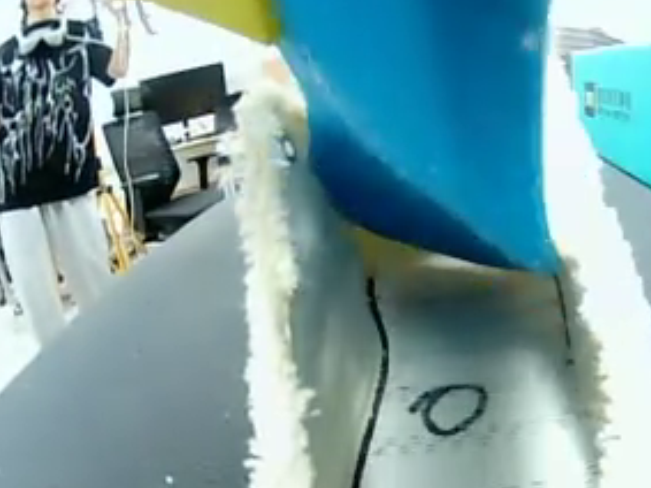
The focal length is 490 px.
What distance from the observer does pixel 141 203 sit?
7.816 ft

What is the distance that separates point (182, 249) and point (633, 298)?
1.228 feet

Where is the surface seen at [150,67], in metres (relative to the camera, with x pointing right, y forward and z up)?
(-1.331, 3.202, 1.270)

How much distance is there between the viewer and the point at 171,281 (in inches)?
12.94

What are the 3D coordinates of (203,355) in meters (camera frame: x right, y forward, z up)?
(-0.059, 0.218, -0.049)

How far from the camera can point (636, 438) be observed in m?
0.058

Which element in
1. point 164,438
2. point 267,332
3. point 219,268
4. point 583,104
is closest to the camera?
point 267,332

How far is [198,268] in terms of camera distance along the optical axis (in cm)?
34.4

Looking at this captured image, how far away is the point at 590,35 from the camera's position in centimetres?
264.9

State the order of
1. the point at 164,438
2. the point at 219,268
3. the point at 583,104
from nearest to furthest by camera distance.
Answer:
the point at 164,438 < the point at 219,268 < the point at 583,104

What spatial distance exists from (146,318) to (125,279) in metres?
0.098

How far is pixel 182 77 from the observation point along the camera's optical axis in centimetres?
296.7

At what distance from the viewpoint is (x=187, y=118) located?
3026 mm

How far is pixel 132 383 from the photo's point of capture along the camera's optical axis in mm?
206

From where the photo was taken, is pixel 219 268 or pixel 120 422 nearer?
pixel 120 422

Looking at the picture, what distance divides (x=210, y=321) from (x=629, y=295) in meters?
0.216

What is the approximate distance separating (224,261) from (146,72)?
3.375 m

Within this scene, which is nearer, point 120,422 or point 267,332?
point 267,332

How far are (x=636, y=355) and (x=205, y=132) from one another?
323.1cm

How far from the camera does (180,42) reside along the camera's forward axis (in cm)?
317.5

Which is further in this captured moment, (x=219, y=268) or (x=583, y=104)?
(x=583, y=104)

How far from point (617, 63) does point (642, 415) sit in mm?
512

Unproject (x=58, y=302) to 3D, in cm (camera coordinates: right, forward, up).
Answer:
(-99.4, 156.9, -16.5)
